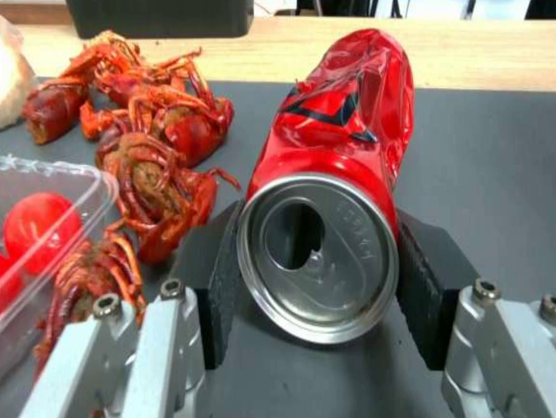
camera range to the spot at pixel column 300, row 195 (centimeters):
10
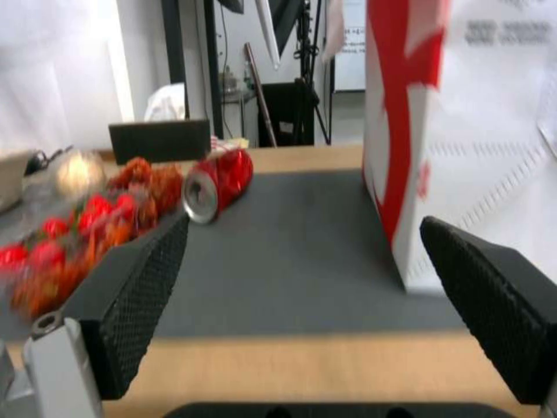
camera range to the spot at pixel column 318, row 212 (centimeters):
40
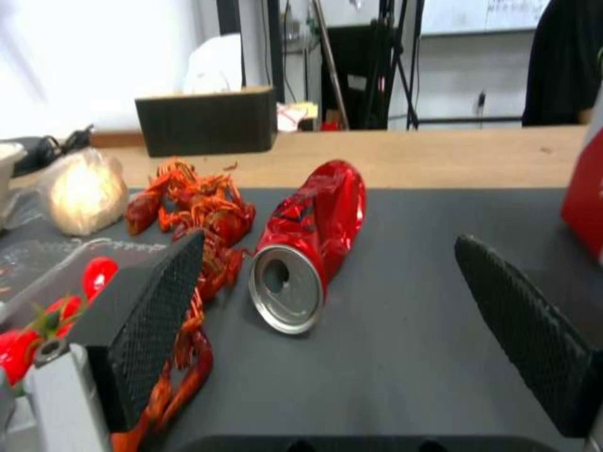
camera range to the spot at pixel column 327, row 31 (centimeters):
238
